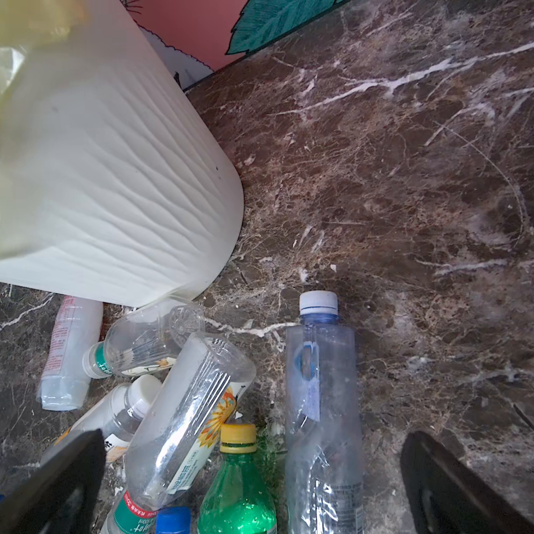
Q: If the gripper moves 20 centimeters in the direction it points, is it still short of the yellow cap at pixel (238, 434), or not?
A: no
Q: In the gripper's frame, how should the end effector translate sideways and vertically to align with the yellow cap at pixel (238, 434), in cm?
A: left 1.1 centimeters, down 13.1 centimeters
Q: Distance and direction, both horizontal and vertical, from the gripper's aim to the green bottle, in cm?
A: left 1.0 centimeters, down 15.8 centimeters
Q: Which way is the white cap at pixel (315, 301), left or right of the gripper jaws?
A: right
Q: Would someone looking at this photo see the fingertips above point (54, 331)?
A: no
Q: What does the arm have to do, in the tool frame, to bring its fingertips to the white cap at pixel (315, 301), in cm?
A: right 5.2 centimeters, down 4.1 centimeters, forward 15.0 centimeters
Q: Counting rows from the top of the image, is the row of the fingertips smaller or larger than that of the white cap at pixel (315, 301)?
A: larger
